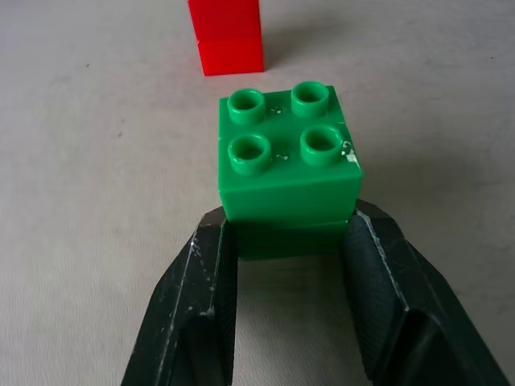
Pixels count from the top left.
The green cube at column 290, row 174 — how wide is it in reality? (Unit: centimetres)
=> About 3.3 cm, judging by the image.
